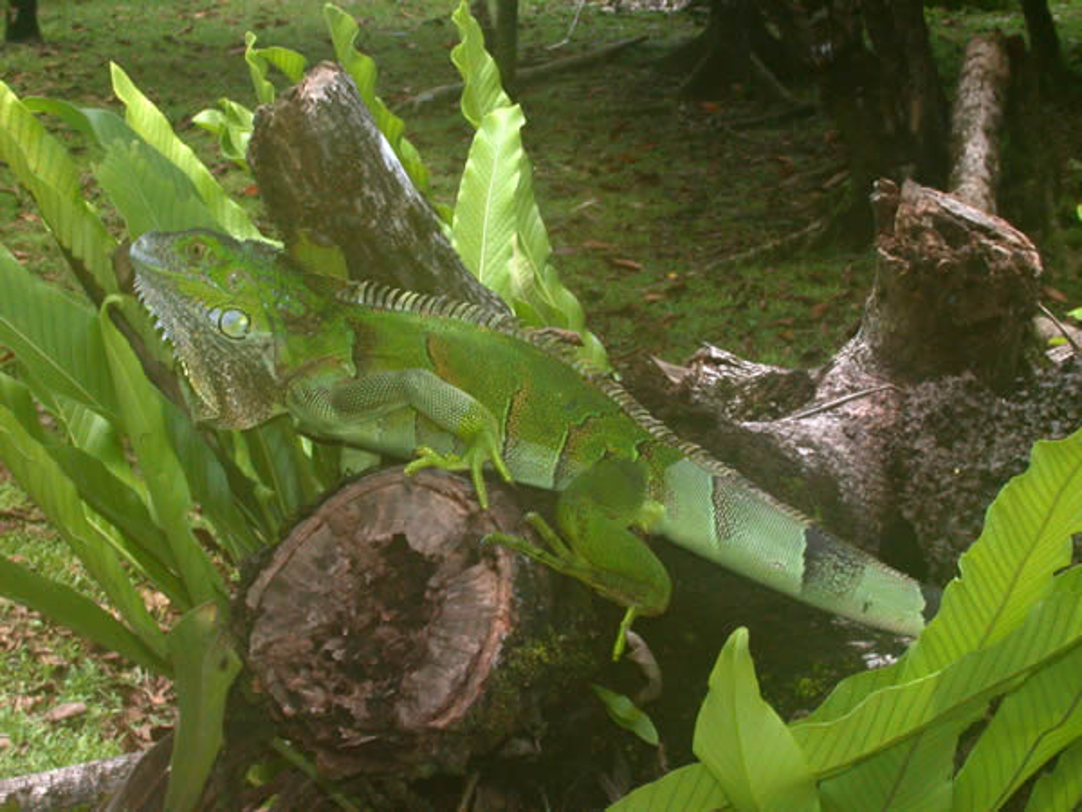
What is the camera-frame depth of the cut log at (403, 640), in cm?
127.1
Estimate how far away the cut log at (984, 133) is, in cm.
246.7
